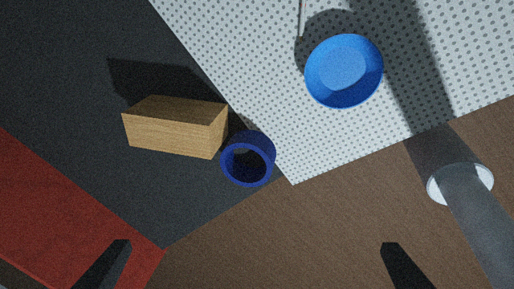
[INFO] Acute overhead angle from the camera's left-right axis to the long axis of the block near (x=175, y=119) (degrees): 2
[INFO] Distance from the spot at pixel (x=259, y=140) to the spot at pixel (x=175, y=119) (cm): 14.1
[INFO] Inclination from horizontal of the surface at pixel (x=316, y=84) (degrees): 50
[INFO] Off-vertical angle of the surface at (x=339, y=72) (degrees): 90
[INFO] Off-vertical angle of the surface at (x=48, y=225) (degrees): 0
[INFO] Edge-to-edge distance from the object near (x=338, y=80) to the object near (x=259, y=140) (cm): 11.7
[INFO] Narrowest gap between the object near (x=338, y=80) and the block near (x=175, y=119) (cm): 14.3
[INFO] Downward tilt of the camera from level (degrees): 56
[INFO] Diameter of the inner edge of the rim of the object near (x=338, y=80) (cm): 10.0
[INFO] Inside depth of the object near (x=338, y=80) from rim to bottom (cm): 2.5
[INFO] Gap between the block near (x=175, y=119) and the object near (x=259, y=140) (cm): 0.8
